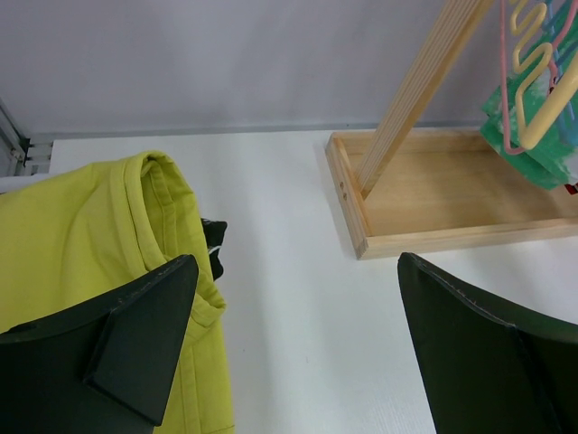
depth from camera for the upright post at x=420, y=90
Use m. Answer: 0.409 metres
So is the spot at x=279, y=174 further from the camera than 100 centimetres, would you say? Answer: No
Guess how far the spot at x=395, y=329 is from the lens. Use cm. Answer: 51.7 centimetres
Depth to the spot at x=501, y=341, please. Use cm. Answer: 7.3 centimetres
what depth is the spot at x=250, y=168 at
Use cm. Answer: 63.5 centimetres
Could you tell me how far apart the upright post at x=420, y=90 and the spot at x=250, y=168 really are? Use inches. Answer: 12.8 inches
